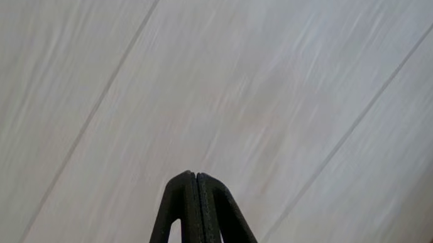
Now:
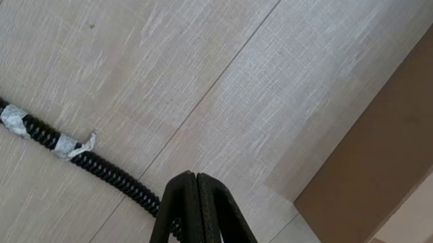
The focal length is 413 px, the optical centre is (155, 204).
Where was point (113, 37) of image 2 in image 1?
[134, 242]
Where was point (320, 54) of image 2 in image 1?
[343, 237]
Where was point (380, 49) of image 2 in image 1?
[406, 228]
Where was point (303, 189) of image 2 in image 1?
out of view
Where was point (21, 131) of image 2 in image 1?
out of view
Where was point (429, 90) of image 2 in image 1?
out of view
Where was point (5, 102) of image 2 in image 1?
out of view
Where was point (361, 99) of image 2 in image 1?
out of view
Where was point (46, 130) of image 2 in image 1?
out of view
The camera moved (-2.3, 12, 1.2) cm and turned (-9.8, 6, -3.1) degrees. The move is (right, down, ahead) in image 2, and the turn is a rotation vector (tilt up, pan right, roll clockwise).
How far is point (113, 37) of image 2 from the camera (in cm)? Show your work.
Match in image 1: (134, 242)
Lens distortion: small
Corrected for the turn = (134, 242) rotated by (9.8, -6, 3.1) degrees = (90, 169)
Disparity in y = 169 - 37 = 132 px
Pixels from centre = 169 - 204 = -35 px
Depth = (focal length × move down - pixels from centre × move ahead) / disparity = (413 × 12 - (-35) × 1.2) / 132 = (4956 - (-42)) / 132 = 4998 / 132 = 37.9 cm
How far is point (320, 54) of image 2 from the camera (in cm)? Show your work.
Match in image 1: (343, 237)
Lens distortion: small
Corrected for the turn = (343, 237) rotated by (9.8, -6, 3.1) degrees = (293, 175)
Disparity in y = 175 - 54 = 121 px
Pixels from centre = 175 - 204 = -29 px
Depth = (focal length × move down - pixels from centre × move ahead) / disparity = (413 × 12 - (-29) × 1.2) / 121 = (4956 - (-34.8)) / 121 = 4990.8 / 121 = 41.2 cm
